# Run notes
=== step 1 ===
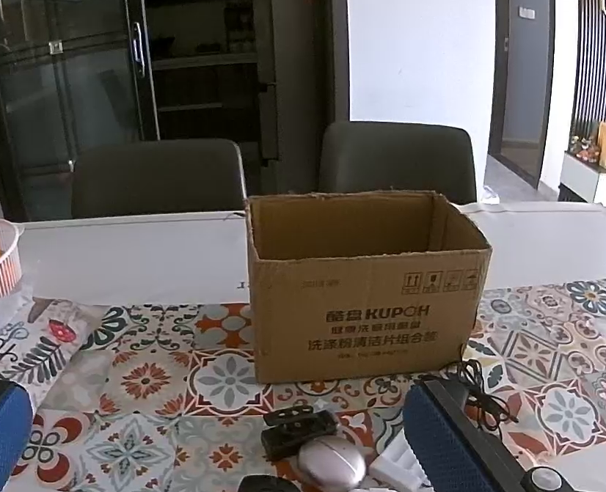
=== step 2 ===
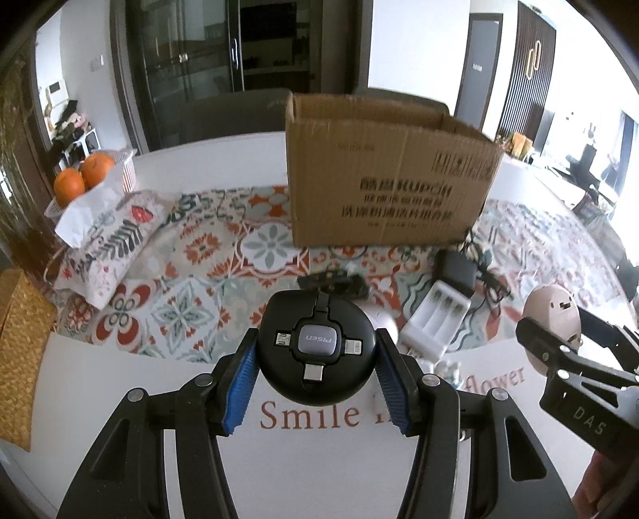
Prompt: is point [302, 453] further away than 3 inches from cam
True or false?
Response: true

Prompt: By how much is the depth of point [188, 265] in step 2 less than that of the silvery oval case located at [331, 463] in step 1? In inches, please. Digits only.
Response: 2.7

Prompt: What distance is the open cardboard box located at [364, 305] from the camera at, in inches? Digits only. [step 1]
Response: 16.1

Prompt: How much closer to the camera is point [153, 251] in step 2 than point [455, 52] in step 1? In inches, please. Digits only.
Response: 48.9

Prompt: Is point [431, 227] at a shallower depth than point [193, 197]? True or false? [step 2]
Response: true

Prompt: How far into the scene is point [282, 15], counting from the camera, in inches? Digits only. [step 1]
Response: 62.8

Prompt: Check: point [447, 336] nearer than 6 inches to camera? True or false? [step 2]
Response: false

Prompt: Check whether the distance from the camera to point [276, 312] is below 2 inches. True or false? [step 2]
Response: false

